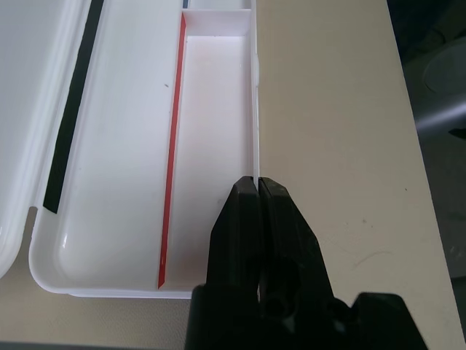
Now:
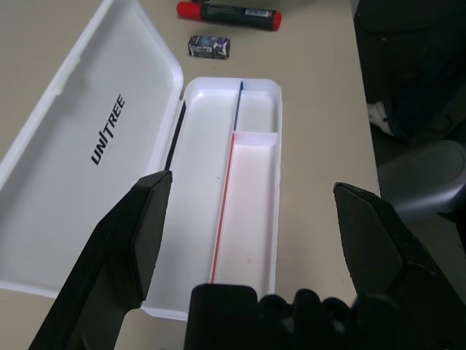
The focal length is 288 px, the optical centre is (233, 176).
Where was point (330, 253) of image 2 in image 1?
[341, 176]
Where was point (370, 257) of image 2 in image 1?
on the gripper
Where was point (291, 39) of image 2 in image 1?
out of view
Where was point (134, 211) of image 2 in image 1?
on the gripper
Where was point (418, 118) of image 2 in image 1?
[406, 36]
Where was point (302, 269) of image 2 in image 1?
[301, 203]
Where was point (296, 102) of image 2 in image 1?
out of view
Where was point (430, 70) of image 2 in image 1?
out of view
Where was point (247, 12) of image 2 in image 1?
out of view
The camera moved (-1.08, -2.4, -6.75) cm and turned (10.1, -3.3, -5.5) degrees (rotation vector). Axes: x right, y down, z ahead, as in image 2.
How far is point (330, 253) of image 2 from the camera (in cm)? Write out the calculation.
Match in image 1: (341, 176)
Lens distortion: small
Corrected for the turn = (341, 176) rotated by (-10.1, 3.3, 5.5) degrees = (360, 240)
Shift in x = 360 - 330 = 30 px
Pixels from centre = 360 - 233 = 127 px
Depth = (focal length * move right - pixels from centre * move ahead) / shift = (288 * (-1.08) - 127 * (-6.75)) / 30 = (-311.04 - (-857.25)) / 30 = 546.21 / 30 = 18.2 cm
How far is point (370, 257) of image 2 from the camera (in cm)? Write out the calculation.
Match in image 1: it moves with the camera, so can't triangulate
Estimated depth: about 9.1 cm
